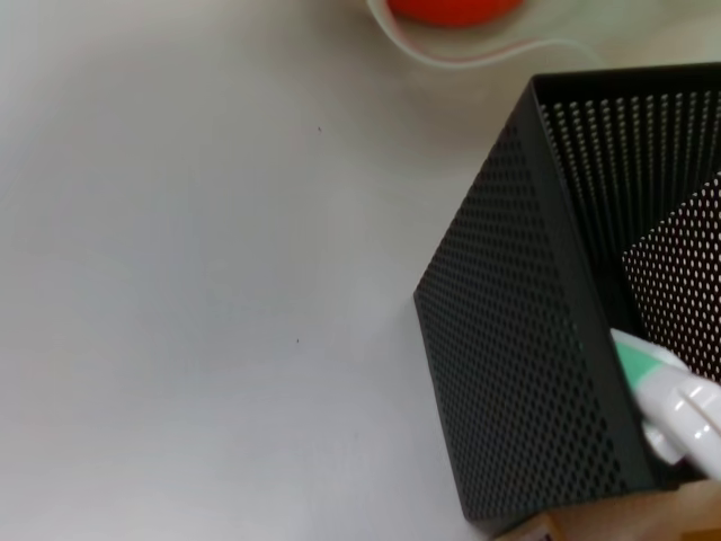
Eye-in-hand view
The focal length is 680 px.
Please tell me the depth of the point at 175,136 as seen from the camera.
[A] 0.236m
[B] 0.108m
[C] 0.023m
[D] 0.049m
A
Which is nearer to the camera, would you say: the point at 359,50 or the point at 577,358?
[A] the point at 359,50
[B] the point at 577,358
B
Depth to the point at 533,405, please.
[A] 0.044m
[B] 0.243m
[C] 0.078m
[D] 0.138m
D
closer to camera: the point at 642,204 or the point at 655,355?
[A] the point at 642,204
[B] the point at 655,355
B
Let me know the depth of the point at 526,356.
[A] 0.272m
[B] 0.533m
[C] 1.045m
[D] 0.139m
D
